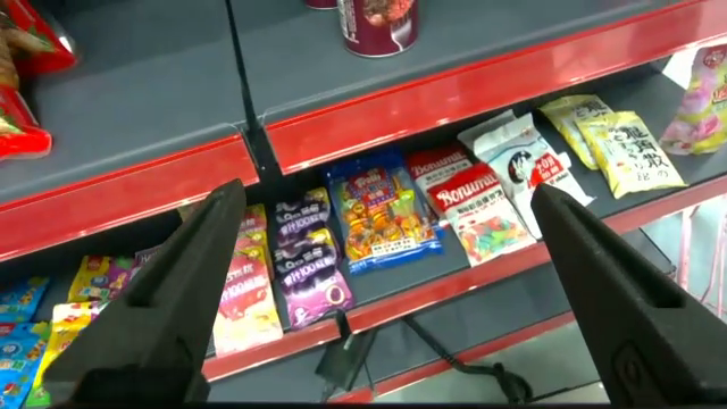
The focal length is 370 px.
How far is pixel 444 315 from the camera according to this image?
997 mm

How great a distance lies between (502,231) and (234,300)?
18.79 inches

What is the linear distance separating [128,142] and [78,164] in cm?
3.9

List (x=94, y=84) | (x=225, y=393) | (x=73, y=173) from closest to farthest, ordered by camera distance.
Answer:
1. (x=73, y=173)
2. (x=94, y=84)
3. (x=225, y=393)

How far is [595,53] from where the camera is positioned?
0.302 meters

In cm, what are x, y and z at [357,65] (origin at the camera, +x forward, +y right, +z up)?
(29.9, -0.4, 11.8)

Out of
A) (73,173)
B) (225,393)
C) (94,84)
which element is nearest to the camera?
(73,173)

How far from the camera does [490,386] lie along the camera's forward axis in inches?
38.57

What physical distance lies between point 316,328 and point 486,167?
16.56 inches

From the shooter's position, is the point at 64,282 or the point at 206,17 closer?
the point at 206,17

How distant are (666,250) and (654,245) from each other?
30 mm

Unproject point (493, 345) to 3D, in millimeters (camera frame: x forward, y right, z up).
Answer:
(979, 347, -359)

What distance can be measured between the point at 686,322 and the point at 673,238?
1.233 metres

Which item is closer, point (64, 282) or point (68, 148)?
point (68, 148)

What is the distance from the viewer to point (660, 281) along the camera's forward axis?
0.275 ft

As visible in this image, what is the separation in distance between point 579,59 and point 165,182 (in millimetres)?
344

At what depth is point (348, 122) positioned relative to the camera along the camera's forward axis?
0.281 m

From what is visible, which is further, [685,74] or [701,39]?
[685,74]

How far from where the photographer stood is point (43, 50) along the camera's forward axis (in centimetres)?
36.5

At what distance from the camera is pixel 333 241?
26.37 inches

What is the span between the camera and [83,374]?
63 mm

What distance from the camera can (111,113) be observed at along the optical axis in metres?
0.312

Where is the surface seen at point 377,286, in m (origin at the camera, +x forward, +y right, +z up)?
(0.626, 0.025, -0.129)
